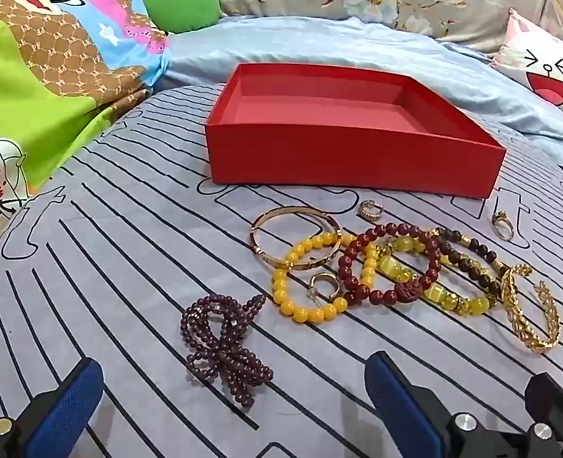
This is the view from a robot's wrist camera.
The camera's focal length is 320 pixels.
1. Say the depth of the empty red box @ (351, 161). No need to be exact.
Its depth is about 23 cm.
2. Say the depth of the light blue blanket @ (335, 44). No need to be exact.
Its depth is about 67 cm.
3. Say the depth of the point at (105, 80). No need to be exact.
Its depth is about 39 cm.
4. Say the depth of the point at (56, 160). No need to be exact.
Its depth is about 32 cm.
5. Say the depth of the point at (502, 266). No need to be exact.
Its depth is about 18 cm.
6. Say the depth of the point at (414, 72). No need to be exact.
Its depth is about 53 cm.
